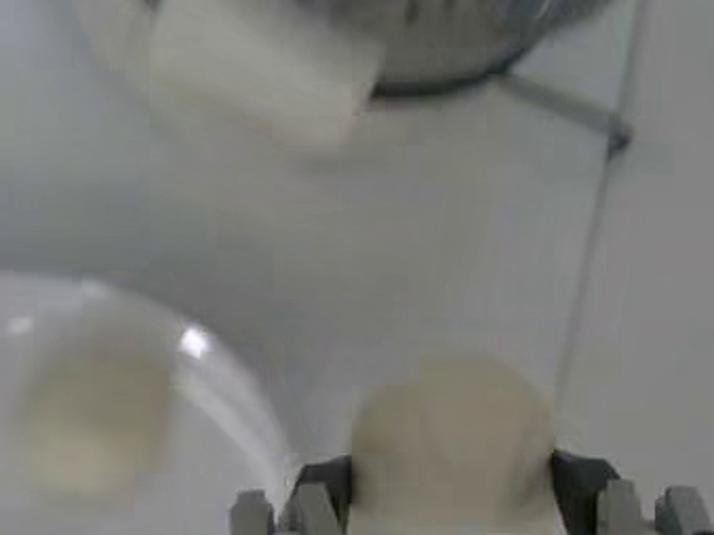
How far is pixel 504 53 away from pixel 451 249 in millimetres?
233

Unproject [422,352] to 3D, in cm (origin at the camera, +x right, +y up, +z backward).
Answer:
(4.9, -6.3, -50.8)

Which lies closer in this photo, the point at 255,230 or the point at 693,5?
the point at 255,230

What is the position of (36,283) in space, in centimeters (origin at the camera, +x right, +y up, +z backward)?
(-17.9, -1.0, -40.7)

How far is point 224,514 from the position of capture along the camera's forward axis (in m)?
0.433

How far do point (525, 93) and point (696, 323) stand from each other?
264 mm

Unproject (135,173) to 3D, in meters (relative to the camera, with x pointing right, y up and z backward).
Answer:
(-0.134, 0.057, -0.446)

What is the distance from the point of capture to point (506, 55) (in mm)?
307

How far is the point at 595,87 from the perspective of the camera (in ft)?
1.946

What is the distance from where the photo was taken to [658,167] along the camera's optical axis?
1.995ft

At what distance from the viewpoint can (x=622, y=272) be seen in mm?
577

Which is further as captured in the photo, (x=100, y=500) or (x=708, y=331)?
(x=708, y=331)

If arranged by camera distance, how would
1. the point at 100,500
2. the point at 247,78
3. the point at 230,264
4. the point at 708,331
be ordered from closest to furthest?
the point at 247,78 → the point at 100,500 → the point at 230,264 → the point at 708,331

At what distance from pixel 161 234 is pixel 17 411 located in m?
0.130

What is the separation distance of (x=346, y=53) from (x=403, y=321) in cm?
26.1

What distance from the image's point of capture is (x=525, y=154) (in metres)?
0.559

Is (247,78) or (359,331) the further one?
(359,331)

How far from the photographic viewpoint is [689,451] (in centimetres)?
59.3

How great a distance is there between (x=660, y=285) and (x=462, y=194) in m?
0.211

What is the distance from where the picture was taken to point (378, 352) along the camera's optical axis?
49.5cm

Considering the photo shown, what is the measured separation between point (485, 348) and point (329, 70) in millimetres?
306

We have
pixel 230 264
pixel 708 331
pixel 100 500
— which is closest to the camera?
pixel 100 500

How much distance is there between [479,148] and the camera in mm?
543
